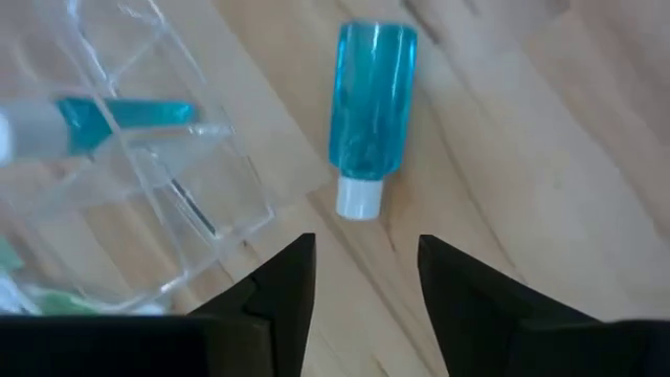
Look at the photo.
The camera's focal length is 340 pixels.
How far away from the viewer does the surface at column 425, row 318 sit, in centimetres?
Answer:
18.9cm
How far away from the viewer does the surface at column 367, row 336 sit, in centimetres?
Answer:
20.1cm
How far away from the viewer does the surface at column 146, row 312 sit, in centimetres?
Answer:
23.3cm
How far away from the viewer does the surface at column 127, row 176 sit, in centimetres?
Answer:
22.3cm
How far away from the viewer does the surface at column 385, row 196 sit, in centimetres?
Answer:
18.1cm
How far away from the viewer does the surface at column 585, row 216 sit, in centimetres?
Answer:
15.8cm
